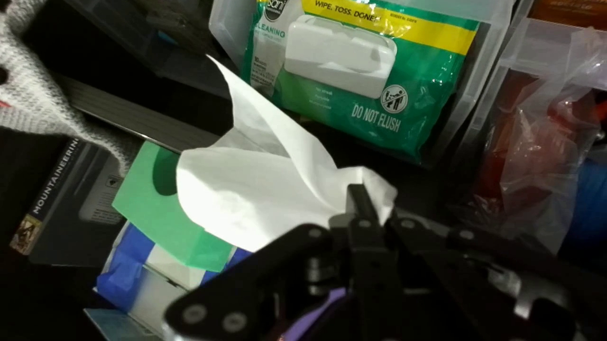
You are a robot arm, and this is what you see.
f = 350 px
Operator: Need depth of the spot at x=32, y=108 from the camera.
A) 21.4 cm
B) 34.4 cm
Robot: B
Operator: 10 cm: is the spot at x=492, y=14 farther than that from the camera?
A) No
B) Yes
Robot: B
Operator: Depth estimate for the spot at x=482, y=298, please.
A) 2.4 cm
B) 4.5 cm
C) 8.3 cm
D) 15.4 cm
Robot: C
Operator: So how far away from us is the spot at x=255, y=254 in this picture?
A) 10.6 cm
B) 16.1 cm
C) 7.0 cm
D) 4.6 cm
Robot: A
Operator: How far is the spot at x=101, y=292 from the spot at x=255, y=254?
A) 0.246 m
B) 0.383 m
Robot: B
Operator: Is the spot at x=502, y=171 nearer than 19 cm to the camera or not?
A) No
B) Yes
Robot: A
